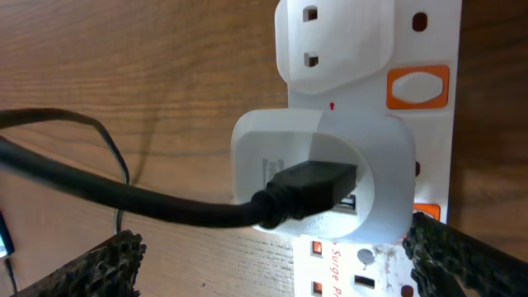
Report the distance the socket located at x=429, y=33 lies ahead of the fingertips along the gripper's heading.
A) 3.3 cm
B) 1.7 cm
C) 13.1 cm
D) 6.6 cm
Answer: A)
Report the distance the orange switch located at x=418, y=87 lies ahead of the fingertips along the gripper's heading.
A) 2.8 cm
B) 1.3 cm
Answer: A)
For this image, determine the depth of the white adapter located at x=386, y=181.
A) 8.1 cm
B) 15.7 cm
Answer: A)
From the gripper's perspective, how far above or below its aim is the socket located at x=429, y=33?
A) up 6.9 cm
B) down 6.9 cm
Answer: A)
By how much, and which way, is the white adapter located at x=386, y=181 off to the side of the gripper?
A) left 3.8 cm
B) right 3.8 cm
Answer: B)
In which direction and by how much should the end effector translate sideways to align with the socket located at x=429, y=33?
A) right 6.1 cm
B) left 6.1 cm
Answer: A)
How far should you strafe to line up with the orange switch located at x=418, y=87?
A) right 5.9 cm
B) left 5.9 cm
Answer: A)
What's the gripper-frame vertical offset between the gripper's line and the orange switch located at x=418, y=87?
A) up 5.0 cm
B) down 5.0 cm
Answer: A)
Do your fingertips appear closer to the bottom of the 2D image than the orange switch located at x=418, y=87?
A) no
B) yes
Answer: B)
